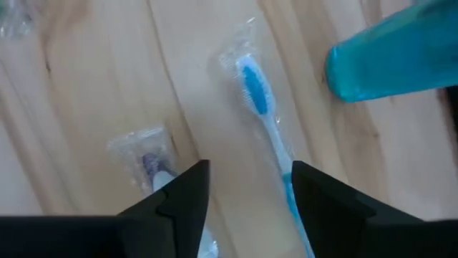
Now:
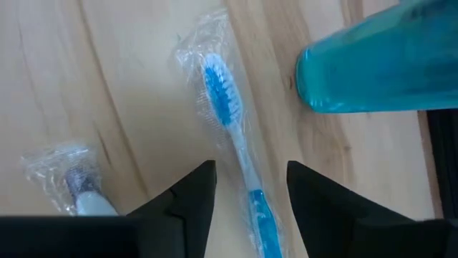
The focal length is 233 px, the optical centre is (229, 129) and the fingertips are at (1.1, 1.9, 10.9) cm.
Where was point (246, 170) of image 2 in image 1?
[280, 155]
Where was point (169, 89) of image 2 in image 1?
[215, 86]
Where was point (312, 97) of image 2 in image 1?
[342, 89]
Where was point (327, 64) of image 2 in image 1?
[355, 58]
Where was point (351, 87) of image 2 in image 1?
[378, 76]
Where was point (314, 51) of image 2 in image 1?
[342, 49]
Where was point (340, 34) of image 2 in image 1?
[366, 32]
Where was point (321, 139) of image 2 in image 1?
[352, 127]
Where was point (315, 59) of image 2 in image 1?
[343, 56]
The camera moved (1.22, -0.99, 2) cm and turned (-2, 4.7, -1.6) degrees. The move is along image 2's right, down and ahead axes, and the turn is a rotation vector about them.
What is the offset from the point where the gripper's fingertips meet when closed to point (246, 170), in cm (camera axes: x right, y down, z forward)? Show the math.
Match in image 1: (280, 155)
Lens distortion: small
Corrected for the turn = (280, 155) rotated by (2, -4.7, 1.6) degrees = (260, 148)
Parallax in y = 148 − 170 = -22 px
Pixels from centre = 148 − 129 = 19 px
Depth = (focal length × move down − pixels from centre × move ahead) ÷ parallax = (233 × (-0.99) − 19 × 2) ÷ (-22) = (-230.67 − 38) ÷ (-22) = -268.67 ÷ (-22) = 12.2 cm
Right of the camera = (x − centre x) × depth ÷ focal length = (246 − 229) × 12.2 ÷ 233 = 0.9 cm
Down from the camera = (y − centre y) × depth ÷ focal length = (170 − 129) × 12.2 ÷ 233 = 2.1 cm
Offset = (right, down, depth) − fingertips = (0.9, 2.1, 12.2) − (1.1, 1.9, 10.9) = (-0.2, 0.2, 1.3) cm
If I closed now, would that point be between the fingertips? maybe
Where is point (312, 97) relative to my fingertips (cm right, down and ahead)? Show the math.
Match in image 1: (342, 89)
Lens distortion: small
Corrected for the turn = (342, 89) rotated by (2, -4.7, 1.6) degrees = (321, 85)
Parallax in y = 85 − 97 = -12 px
Pixels from centre = 85 − 129 = -44 px
Depth = (focal length × move down − pixels from centre × move ahead) ÷ parallax = (233 × (-0.99) − (-44) × 2) ÷ (-12) = (-230.67 − (-88)) ÷ (-12) = -142.67 ÷ (-12) = 11.9 cm
Right of the camera = (x − centre x) × depth ÷ focal length = (312 − 229) × 11.9 ÷ 233 = 4.2 cm
Down from the camera = (y − centre y) × depth ÷ focal length = (97 − 129) × 11.9 ÷ 233 = -1.6 cm
Offset = (right, down, depth) − fingertips = (4.2, -1.6, 11.9) − (1.1, 1.9, 10.9) = (3.1, -3.5, 1.0) cm
If I closed now, would that point be between the fingertips? no
